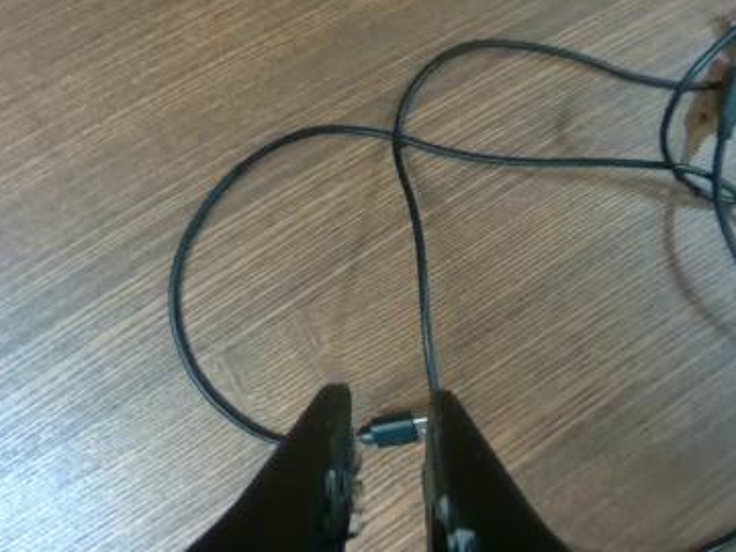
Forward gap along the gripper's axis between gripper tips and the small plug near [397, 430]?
Roughly 12.4 centimetres.
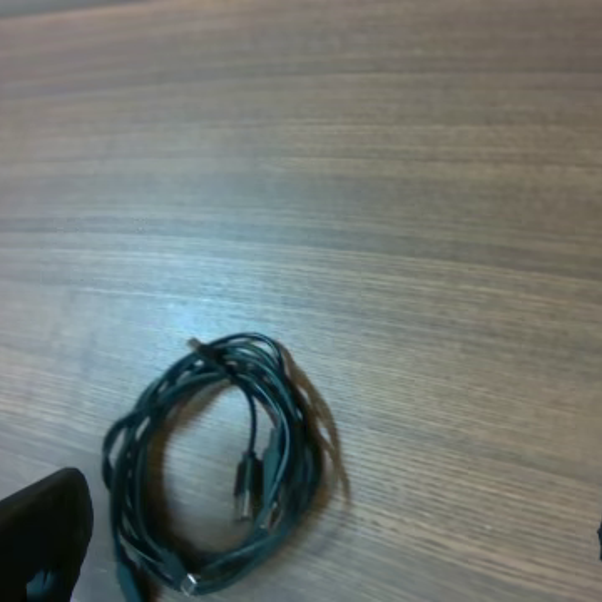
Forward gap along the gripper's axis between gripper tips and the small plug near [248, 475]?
Roughly 14.0 centimetres.
